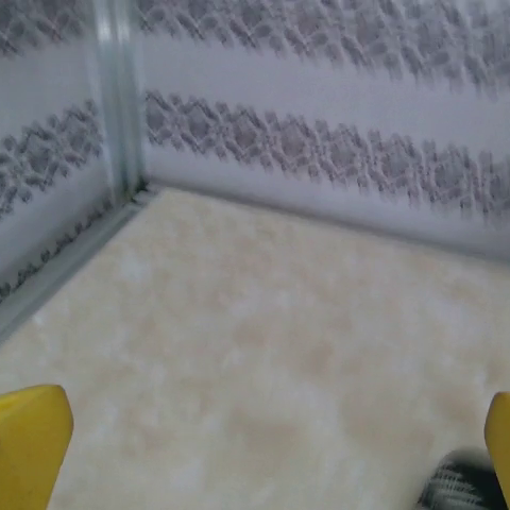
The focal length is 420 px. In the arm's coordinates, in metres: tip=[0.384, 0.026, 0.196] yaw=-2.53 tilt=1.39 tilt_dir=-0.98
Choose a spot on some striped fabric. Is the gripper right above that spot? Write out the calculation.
Striped fabric: at (462, 492)
Spot straight below the gripper: below the image
Error right in the image: about 0.131 m
Error up in the image: about 0.062 m
Image right, in the arm's axes = (cos(yaw), sin(yaw)) = (cos(-2.53), sin(-2.53)) = (-0.819, -0.574)
Image up, in the arm's axes = (-sin(yaw), cos(yaw)) = (0.574, -0.819)
Move = error right * image right + error up * image up = 0.131 * (-0.819, -0.574) + 0.062 * (0.574, -0.819) = (-0.072, -0.126) m
Goal = tip + move = (0.384, 0.026) + (-0.072, -0.126) = (0.312, -0.100) m
Distance to move = sqrt((-0.072)^2 + (-0.126)^2) = 0.145 m
Lined up (within 0.02 m)? 0.145 >= 0.02, so no
